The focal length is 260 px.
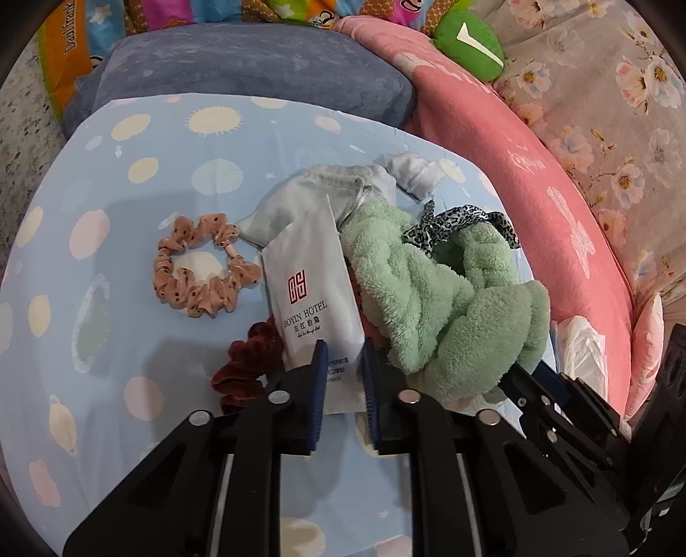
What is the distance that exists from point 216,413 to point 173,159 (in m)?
0.22

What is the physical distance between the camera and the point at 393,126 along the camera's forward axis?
2.041 feet

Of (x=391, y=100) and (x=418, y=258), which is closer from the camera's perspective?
(x=418, y=258)

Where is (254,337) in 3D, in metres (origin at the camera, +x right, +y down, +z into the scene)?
(-0.053, 0.035, 0.148)

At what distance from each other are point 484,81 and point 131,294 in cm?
134.1

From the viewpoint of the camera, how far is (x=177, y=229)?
0.16 metres

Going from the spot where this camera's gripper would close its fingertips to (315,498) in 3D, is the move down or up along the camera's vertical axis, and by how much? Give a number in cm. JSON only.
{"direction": "down", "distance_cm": 11.3}

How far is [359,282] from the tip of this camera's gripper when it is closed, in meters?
0.03

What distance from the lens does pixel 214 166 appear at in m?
0.21

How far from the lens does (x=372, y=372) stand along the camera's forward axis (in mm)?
93

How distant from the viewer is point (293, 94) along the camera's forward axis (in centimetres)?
39.0

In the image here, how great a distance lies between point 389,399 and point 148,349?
0.15 meters

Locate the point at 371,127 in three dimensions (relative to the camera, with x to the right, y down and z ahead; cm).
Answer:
(3.9, -20.7, 32.0)

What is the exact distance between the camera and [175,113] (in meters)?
0.22

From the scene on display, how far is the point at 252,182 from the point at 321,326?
154 mm

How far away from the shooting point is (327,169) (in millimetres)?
206

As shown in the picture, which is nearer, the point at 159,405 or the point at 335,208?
the point at 159,405

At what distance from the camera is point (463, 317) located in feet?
0.39

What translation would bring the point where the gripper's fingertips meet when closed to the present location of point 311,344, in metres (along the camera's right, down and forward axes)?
(-0.017, -0.001, 0.002)

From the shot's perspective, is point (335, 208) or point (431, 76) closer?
point (335, 208)

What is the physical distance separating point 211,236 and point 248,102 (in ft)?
0.68

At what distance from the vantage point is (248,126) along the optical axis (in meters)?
0.24

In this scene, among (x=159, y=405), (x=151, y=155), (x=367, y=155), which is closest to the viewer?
(x=159, y=405)

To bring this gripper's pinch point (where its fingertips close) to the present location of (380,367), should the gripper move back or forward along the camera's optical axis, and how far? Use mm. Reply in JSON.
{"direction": "back", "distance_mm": 35}

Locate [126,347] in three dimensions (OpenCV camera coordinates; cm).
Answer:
(-14.4, 4.6, 12.6)

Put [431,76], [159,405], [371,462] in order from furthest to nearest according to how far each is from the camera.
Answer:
[431,76]
[371,462]
[159,405]

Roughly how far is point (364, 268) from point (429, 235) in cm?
7.5
